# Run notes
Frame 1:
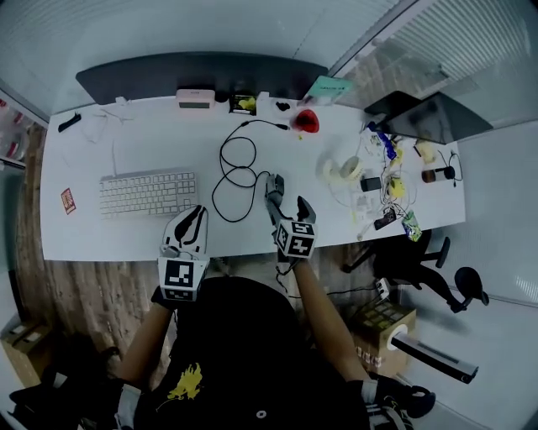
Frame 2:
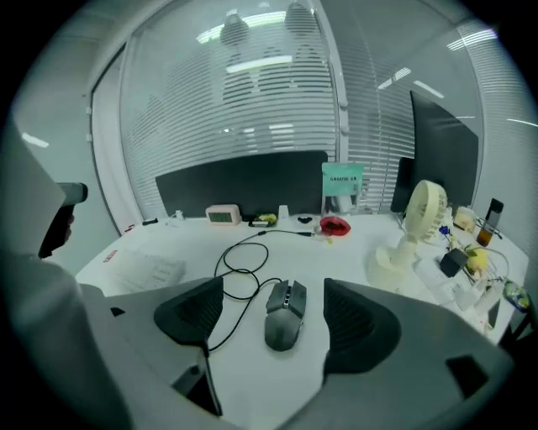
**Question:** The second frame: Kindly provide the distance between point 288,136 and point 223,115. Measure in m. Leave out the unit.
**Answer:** 0.283

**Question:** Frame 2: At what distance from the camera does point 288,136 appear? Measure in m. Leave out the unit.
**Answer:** 0.435

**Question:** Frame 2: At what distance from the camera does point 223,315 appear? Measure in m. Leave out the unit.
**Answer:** 0.202

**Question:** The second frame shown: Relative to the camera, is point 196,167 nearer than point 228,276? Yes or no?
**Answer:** no

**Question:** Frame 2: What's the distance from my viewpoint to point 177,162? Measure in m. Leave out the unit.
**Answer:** 0.529

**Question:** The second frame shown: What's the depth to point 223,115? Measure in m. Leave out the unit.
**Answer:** 0.422

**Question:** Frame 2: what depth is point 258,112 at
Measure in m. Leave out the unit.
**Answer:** 0.408

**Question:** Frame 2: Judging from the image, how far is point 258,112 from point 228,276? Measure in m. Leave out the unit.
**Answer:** 0.562

